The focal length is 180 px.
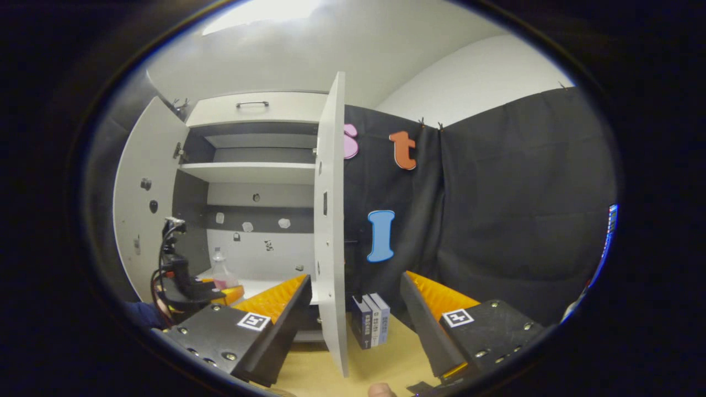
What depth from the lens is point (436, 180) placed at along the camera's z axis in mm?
881

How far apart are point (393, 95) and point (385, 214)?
205.3cm

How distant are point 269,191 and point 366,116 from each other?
2.465 feet

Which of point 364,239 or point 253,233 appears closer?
point 253,233

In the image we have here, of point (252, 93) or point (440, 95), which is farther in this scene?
point (440, 95)

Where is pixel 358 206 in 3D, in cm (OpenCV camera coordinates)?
(1.9, 2.2, 85.5)

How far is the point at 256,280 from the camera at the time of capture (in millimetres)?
605

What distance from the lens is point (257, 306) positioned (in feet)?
0.28

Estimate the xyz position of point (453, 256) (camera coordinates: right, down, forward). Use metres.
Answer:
(0.488, 0.299, 0.740)

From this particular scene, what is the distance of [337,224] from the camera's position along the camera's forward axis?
0.23 meters

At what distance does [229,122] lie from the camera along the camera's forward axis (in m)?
0.41

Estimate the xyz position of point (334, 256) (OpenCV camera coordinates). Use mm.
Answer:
(-27, 83, 227)

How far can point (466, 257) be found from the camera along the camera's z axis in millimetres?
676

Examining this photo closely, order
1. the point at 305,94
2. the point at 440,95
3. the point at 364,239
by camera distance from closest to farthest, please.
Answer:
the point at 305,94, the point at 364,239, the point at 440,95

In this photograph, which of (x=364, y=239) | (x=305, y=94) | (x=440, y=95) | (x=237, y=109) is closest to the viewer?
(x=237, y=109)

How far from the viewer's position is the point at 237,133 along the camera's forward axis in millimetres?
490

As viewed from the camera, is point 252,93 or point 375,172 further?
point 375,172

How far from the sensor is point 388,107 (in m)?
2.02

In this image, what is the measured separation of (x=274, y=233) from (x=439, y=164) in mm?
956

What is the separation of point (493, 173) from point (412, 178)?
1.456 feet

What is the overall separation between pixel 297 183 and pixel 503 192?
0.92 metres

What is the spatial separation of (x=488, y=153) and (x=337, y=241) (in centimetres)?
92.1

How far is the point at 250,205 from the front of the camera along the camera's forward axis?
0.67 metres
